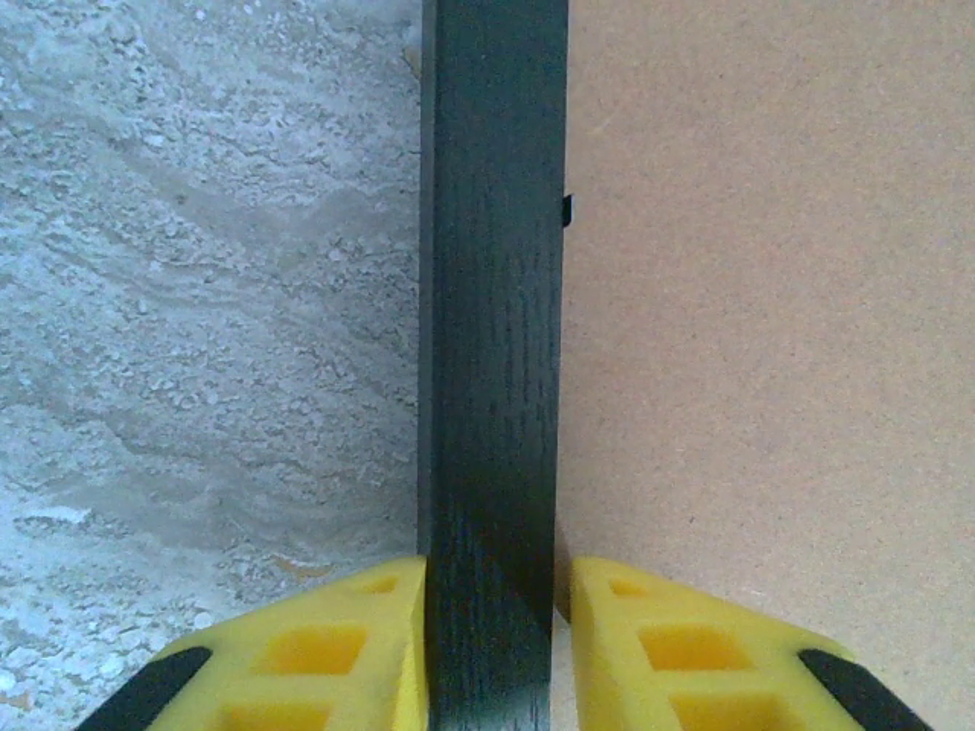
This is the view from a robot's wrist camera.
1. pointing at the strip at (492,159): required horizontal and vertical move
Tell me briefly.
Shift 0.2 cm left and 6.1 cm up.
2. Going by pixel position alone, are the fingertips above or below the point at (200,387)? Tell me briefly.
The fingertips appear below the point at (200,387) in the photo.
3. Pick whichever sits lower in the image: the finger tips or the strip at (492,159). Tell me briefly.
The finger tips are lower in the image.
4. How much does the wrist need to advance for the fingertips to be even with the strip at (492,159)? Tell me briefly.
2.4 cm more.
